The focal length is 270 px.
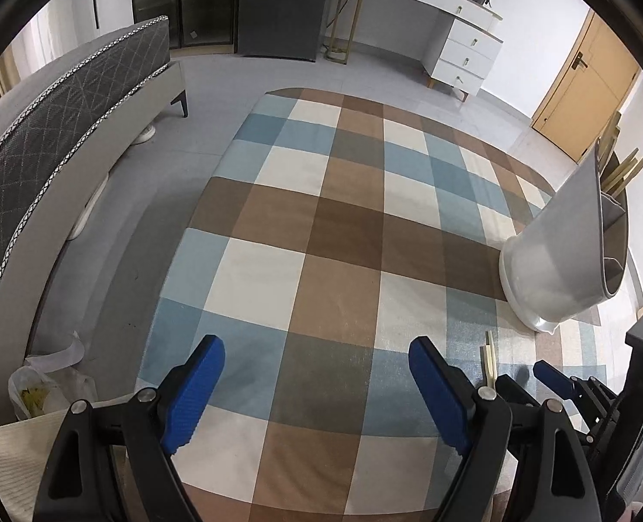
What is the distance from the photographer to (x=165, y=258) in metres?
0.546

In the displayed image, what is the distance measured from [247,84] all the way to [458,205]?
116.1 centimetres

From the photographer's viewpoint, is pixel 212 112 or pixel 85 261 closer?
pixel 85 261

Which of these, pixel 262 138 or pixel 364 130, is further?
pixel 364 130

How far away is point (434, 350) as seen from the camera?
95mm

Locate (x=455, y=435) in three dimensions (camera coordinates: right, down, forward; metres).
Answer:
(0.041, 0.052, 0.060)

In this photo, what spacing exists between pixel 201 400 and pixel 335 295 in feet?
0.424

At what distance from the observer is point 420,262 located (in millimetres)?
224

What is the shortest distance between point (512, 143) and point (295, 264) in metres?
1.777

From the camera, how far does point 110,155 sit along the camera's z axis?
48.8 cm

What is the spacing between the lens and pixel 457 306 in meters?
0.208

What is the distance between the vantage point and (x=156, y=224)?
1.914ft

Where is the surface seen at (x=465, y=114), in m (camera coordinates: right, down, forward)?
(0.872, -0.894, 1.264)

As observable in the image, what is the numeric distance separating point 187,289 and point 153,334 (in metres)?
0.043

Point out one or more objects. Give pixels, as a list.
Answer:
- grey bed (57, 150)
- wooden door (584, 89)
- plastic bag (44, 387)
- white dresser (455, 33)

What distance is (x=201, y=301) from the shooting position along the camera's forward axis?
17.7 cm

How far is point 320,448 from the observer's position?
5.58 inches

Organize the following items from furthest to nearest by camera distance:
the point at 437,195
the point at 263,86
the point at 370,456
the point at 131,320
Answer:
the point at 263,86
the point at 131,320
the point at 437,195
the point at 370,456
